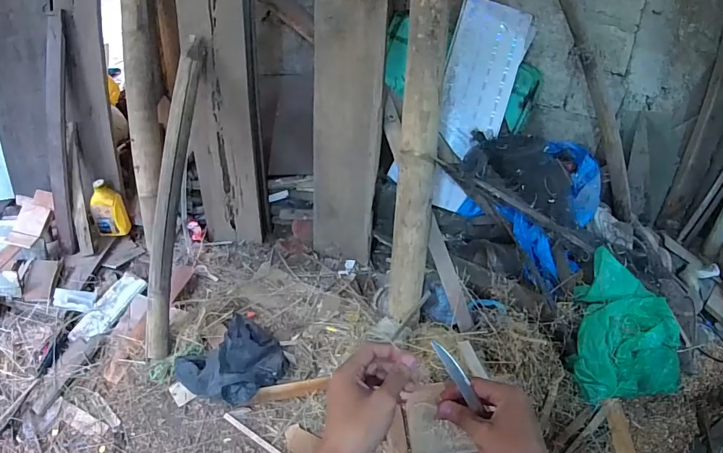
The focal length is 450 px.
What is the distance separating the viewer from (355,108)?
1.09 m

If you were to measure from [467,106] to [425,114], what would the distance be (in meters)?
0.43

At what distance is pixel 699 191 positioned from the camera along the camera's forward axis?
4.619ft

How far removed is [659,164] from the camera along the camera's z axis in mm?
1376

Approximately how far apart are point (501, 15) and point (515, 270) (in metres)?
0.78

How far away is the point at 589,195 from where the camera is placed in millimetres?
1269

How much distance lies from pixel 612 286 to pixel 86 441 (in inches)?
51.38

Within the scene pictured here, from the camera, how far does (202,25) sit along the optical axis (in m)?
1.01

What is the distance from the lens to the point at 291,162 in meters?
1.43

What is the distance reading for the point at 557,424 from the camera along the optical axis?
852 mm

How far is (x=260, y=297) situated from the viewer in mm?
1169

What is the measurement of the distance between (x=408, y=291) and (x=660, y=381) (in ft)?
2.22

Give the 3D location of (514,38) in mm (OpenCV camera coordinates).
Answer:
(470, -591, 1234)

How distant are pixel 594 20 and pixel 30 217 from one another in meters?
1.90

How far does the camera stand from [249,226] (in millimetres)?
1292

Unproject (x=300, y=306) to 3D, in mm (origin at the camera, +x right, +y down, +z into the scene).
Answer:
(-159, 209, 1152)

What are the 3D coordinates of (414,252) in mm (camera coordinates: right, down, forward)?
(120, 59, 1015)
